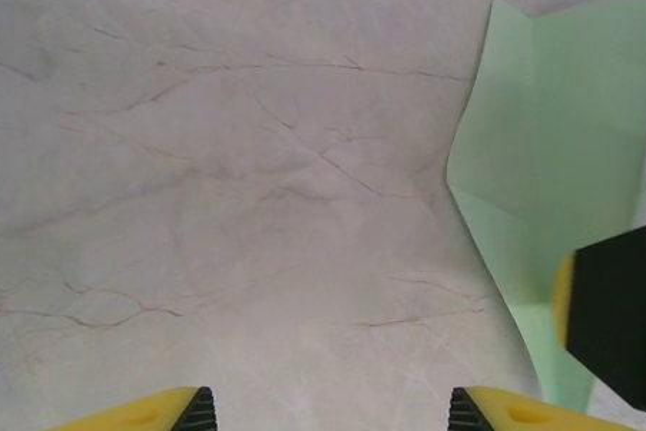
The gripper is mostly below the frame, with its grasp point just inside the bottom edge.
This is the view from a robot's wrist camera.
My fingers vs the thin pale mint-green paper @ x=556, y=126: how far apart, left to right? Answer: right: 11.1 centimetres
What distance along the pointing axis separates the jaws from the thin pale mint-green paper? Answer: about 19.1 centimetres
